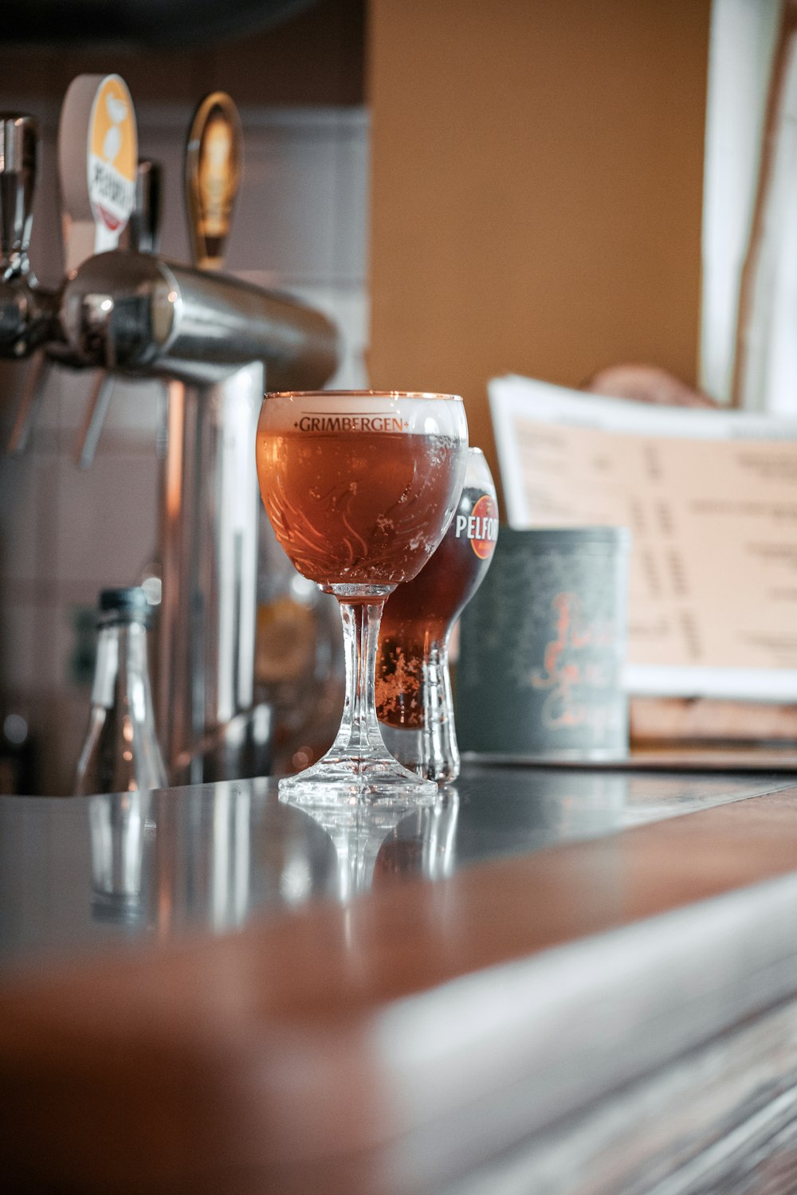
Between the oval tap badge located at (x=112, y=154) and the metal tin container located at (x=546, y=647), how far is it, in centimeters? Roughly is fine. 36 cm
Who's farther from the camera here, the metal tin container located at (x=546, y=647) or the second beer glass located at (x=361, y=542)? the metal tin container
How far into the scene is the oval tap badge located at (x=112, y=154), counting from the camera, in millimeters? 1181 mm
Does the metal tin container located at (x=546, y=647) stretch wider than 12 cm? nope
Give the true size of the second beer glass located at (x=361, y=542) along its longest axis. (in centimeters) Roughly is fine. 17 cm
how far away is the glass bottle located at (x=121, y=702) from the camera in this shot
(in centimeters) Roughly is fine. 116 cm
